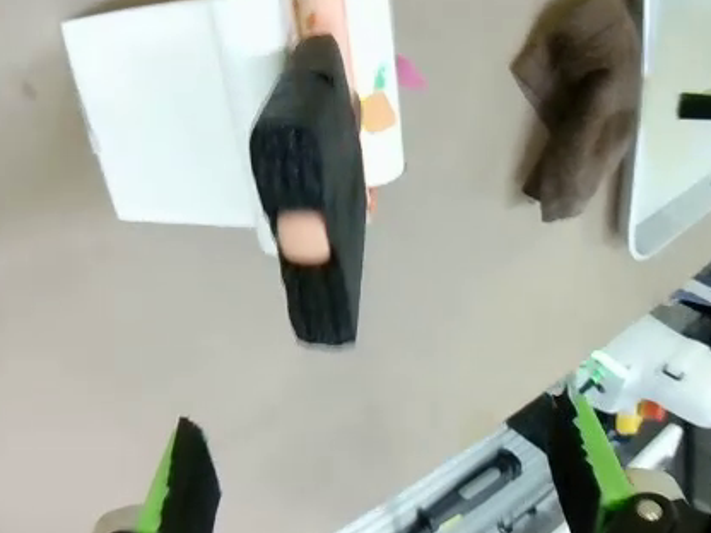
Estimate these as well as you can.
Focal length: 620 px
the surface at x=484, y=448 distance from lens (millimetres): 906
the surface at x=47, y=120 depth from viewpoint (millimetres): 259
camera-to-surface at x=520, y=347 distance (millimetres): 576
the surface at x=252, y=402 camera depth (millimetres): 405
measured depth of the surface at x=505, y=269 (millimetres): 506
